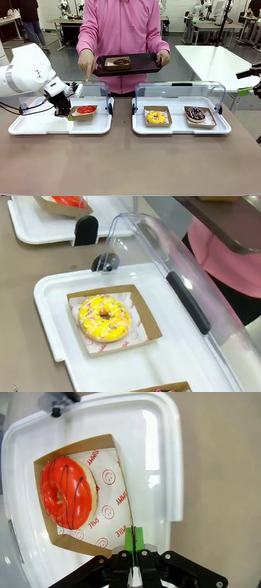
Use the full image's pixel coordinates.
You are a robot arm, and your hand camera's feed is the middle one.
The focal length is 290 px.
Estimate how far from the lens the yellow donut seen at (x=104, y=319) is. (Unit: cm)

51.0 cm

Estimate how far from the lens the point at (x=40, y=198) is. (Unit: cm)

66.4 cm

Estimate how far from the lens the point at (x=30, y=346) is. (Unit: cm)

47.2 cm

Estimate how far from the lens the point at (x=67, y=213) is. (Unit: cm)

69.9 cm

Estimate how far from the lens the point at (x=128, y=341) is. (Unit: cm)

51.1 cm

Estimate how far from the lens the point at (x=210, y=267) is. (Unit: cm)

81.0 cm

